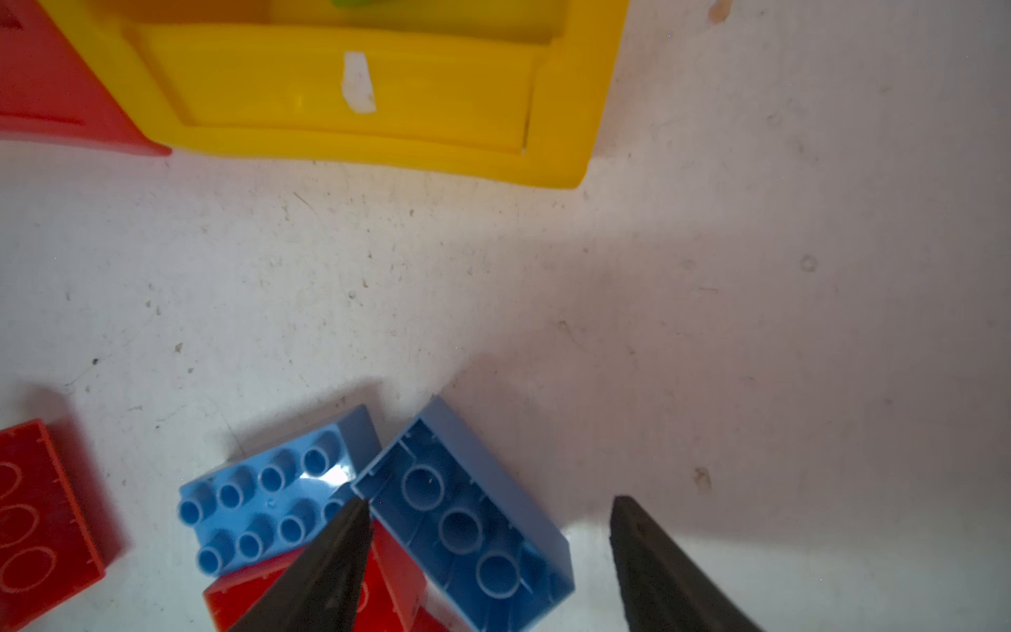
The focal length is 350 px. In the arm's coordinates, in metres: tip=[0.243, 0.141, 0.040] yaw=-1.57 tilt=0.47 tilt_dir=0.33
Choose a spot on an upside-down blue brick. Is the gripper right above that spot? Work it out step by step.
Upside-down blue brick: at (465, 520)
Where the gripper would land: (490, 487)
Error right in the picture: about -0.008 m
Error up in the picture: about -0.011 m
Picture right, in the arm's axes = (cos(yaw), sin(yaw)) = (cos(-1.57), sin(-1.57)) = (0.001, -1.000)
Picture up, in the arm's axes = (-sin(yaw), cos(yaw)) = (1.000, 0.001)
Move = error right * picture right + error up * picture up = -0.008 * (0.001, -1.000) + (-0.011) * (1.000, 0.001) = (-0.011, 0.008) m
Target = tip + move = (0.243, 0.141) + (-0.011, 0.008) = (0.232, 0.149) m
Length of the move = sqrt((-0.011)^2 + 0.008^2) = 0.014 m
Lined up (within 0.02 m)? 0.014 < 0.02, so yes
